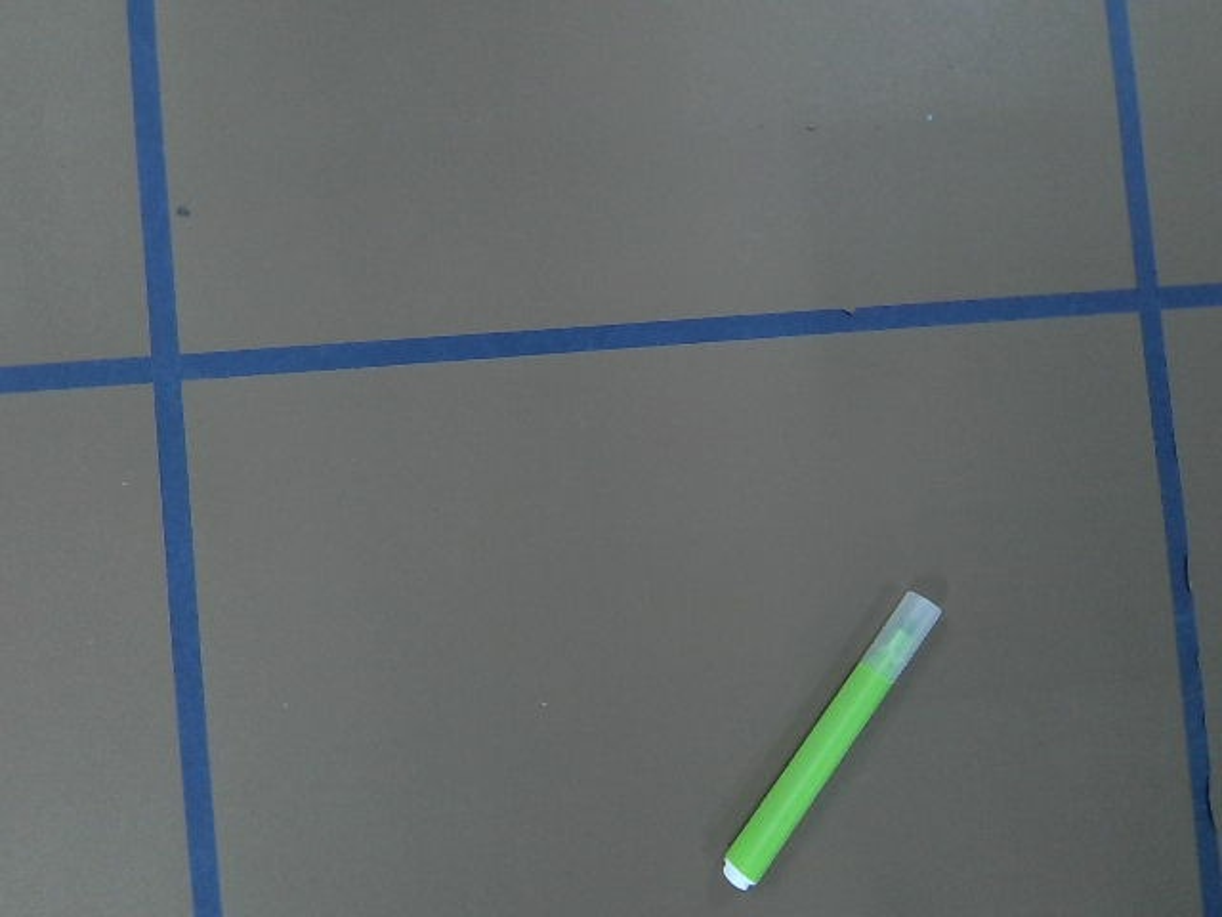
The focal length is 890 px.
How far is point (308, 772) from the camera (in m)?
0.336
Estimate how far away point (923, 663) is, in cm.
36.4
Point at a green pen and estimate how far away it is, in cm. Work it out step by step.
Position in the image: (833, 742)
Edge pixels: (731, 883), (925, 599)
Span in pixels = sqrt((925 - 731)^2 + (883 - 599)^2) = 344 px
True span ≈ 13.4 cm
Distance = focal length * true span / span in pixels = 890 * 13.4 / 344 = 34.7 cm
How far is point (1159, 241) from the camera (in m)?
0.383
